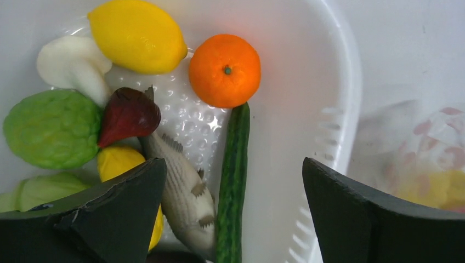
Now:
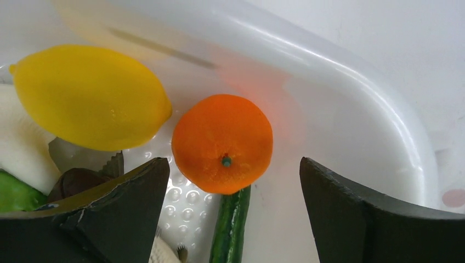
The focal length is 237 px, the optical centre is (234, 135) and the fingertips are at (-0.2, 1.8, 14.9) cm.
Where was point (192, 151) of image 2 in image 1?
[203, 67]
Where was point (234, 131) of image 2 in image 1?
[231, 50]
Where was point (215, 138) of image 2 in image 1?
[219, 54]
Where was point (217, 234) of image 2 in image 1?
[226, 152]
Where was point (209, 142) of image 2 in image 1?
[215, 57]
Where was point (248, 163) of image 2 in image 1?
[243, 71]
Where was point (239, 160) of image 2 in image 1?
[236, 69]
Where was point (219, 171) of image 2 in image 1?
[223, 77]
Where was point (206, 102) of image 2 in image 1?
[211, 38]
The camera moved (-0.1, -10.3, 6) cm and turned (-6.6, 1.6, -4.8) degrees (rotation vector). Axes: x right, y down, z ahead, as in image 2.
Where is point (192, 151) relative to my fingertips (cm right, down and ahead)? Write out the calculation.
Same point in image 1: (203, 67)
Lens distortion: small
Without the rotation = (203, 67) rotated by (6.6, -1.6, 4.8) degrees = (202, 33)
Parallax in y = 33 - 151 = -118 px
Pixels from centre = 33 - 135 = -102 px
Depth = (focal length · move down - pixels from centre · move ahead) / parallax = (237 · (-10.3) - (-102) · 6) / (-118) = (-2441.1 - (-612)) / (-118) = -1829.1 / (-118) = 15.5 cm
Right of the camera = (x - centre x) · depth / focal length = (192 - 234) · 15.5 / 237 = -2.7 cm
Down from the camera = (y - centre y) · depth / focal length = (151 - 135) · 15.5 / 237 = 1.0 cm
Offset = (right, down, depth) - fingertips = (-2.7, 1.0, 15.5) - (-0.2, 1.8, 14.9) = (-2.5, -0.8, 0.6) cm
If I closed now, would that point be between the fingertips? maybe
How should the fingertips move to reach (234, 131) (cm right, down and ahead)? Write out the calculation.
Same point in image 1: (231, 50)
Lens distortion: small
Without the rotation = (231, 50) rotated by (6.6, -1.6, 4.8) degrees = (233, 17)
Parallax in y = 17 - 131 = -114 px
Pixels from centre = 17 - 135 = -118 px
Depth = (focal length · move down - pixels from centre · move ahead) / parallax = (237 · (-10.3) - (-118) · 6) / (-114) = (-2441.1 - (-708)) / (-114) = -1733.1 / (-114) = 15.2 cm
Right of the camera = (x - centre x) · depth / focal length = (234 - 234) · 15.2 / 237 = 0.0 cm
Down from the camera = (y - centre y) · depth / focal length = (131 - 135) · 15.2 / 237 = -0.3 cm
Offset = (right, down, depth) - fingertips = (0.0, -0.3, 15.2) - (-0.2, 1.8, 14.9) = (0.2, -2.1, 0.3) cm
If I closed now, would that point be between the fingertips? no
